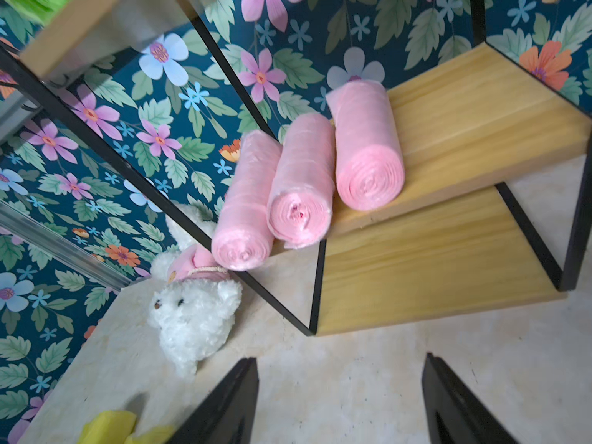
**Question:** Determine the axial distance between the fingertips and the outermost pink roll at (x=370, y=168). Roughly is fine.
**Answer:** Close to 0.10 m.

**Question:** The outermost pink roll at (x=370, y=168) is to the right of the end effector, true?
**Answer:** yes

